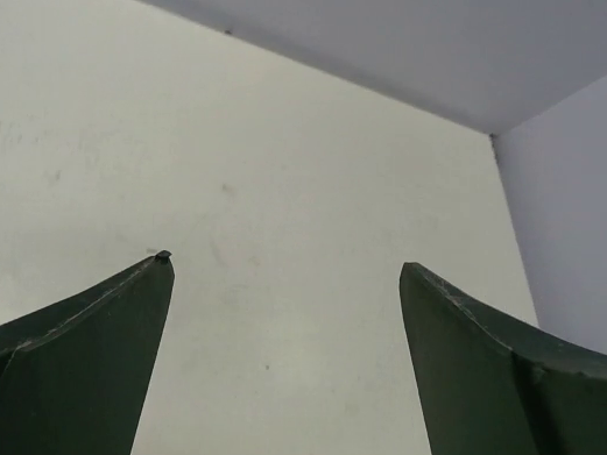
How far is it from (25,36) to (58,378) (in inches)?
22.14

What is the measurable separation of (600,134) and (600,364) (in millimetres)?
946

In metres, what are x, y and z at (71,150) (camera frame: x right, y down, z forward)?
(-0.253, -0.084, 0.492)

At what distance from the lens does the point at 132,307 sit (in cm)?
11.7

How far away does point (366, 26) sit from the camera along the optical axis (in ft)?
2.32

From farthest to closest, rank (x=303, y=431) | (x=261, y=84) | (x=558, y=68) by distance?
(x=558, y=68)
(x=261, y=84)
(x=303, y=431)

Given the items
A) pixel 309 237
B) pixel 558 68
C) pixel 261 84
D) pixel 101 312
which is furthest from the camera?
pixel 558 68

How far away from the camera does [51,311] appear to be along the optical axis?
97 mm

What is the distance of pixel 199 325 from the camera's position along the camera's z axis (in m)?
0.50

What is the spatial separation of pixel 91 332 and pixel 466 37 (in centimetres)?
79.2

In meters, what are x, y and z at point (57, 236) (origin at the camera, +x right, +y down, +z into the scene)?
(-0.247, 0.009, 0.455)

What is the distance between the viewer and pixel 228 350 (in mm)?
510

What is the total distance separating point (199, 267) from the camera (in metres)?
0.53

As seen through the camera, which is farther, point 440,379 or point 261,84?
point 261,84

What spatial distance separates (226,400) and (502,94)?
0.77 meters

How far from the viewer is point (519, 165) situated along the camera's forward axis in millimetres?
973

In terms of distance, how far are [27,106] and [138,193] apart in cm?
14.7

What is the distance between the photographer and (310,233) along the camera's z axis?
2.069ft

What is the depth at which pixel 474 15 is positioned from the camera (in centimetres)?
69.9

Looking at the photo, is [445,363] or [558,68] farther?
[558,68]

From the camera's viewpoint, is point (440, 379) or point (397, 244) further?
point (397, 244)

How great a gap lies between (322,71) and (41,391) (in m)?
0.76

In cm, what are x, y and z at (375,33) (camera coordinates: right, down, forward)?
(11.5, -31.0, 72.2)
